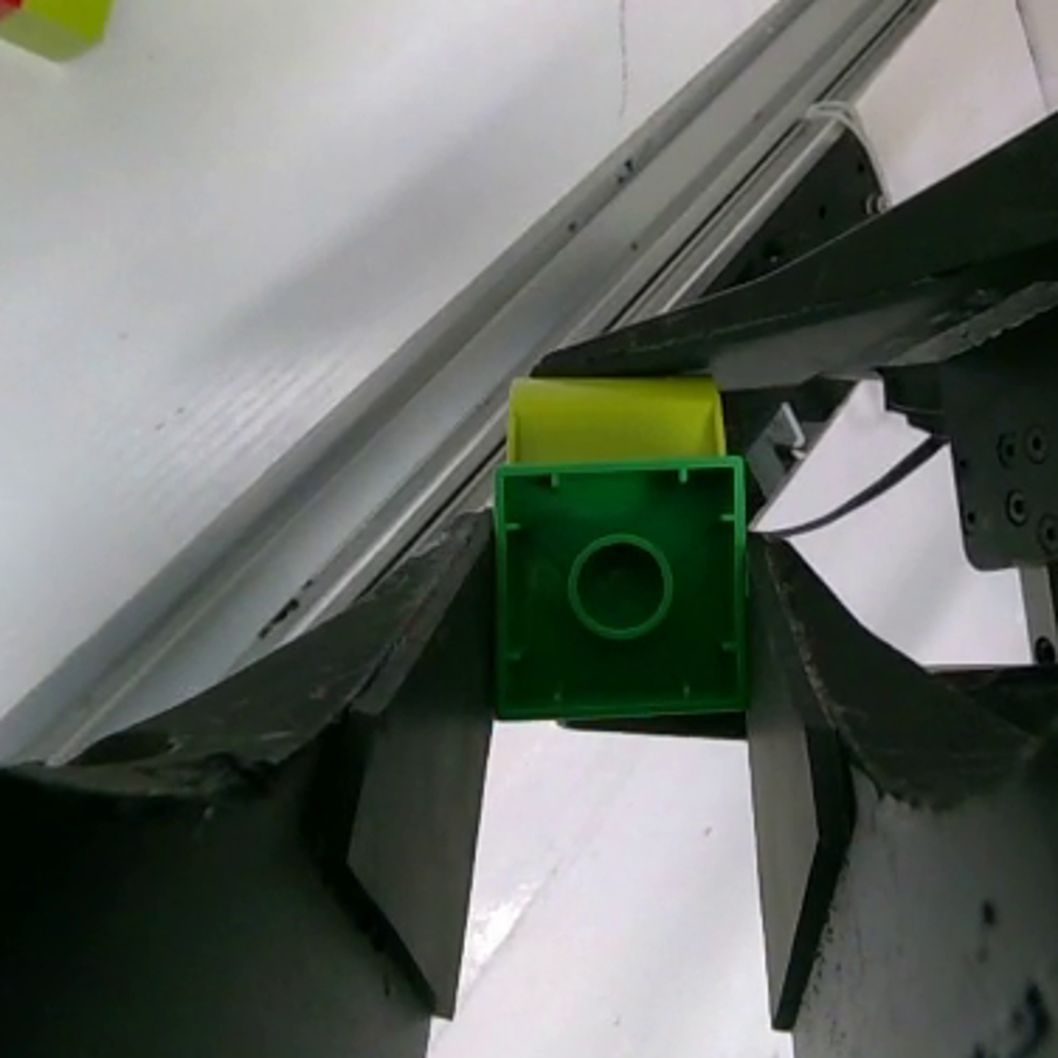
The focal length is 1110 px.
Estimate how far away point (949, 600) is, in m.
0.680
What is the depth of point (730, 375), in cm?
18.4
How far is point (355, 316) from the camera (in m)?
0.370
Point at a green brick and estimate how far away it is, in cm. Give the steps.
Position in the image: (620, 555)
Opposite edges: (619, 463), (623, 716)
Apparent size = sqrt((623 - 619)**2 + (716 - 463)**2) = 253 px
Physical size ~ 3.3 cm
Distance from the camera = focal length * physical size / apparent size = 1110 * 3.3 / 253 = 14.5 cm
